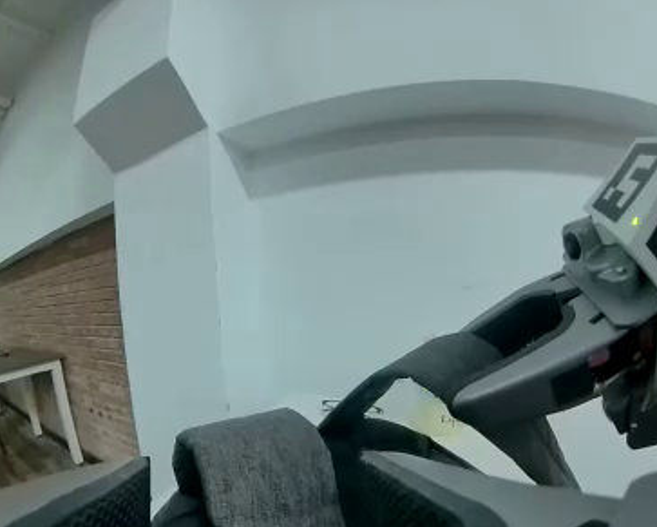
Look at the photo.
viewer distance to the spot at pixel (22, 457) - 1027 millimetres.
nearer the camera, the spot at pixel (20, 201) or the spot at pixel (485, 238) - The spot at pixel (485, 238).
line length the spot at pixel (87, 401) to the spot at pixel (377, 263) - 1848 millimetres.
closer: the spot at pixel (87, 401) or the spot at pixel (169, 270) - The spot at pixel (169, 270).
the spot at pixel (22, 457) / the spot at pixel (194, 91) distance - 3041 millimetres.
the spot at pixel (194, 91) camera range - 622 millimetres.
